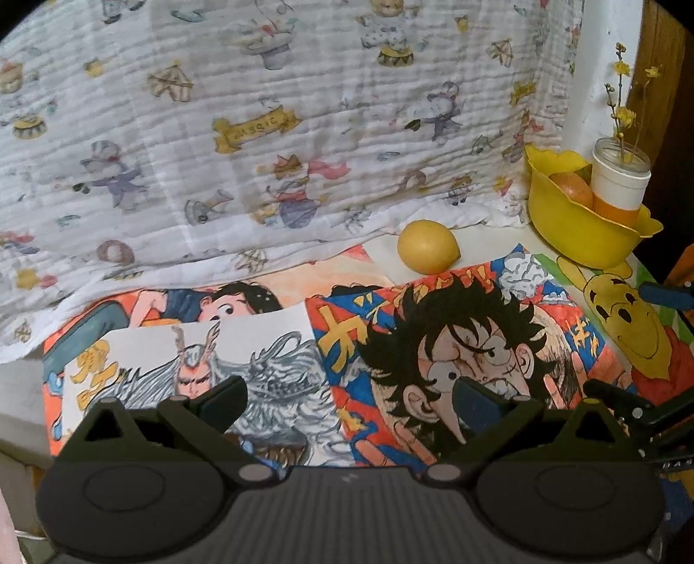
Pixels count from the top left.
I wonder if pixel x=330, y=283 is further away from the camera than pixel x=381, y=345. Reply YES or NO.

YES

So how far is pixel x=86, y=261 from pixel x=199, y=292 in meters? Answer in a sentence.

That's roughly 0.128 meters.

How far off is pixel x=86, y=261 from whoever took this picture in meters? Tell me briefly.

About 0.234 meters.

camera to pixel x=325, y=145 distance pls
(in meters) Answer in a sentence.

I'd estimate 0.260 meters.

